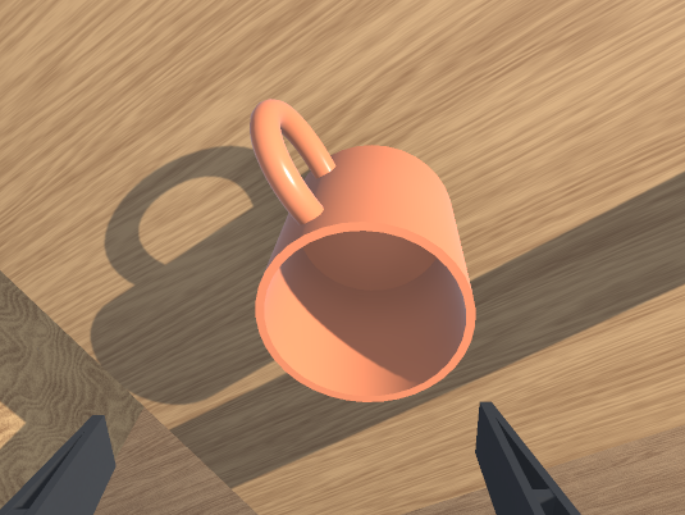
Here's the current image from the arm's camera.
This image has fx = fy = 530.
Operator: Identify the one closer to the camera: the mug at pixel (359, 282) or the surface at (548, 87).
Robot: The surface at (548, 87).
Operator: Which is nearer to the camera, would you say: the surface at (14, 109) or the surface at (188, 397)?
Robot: The surface at (14, 109).
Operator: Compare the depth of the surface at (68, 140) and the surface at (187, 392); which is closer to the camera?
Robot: The surface at (68, 140).
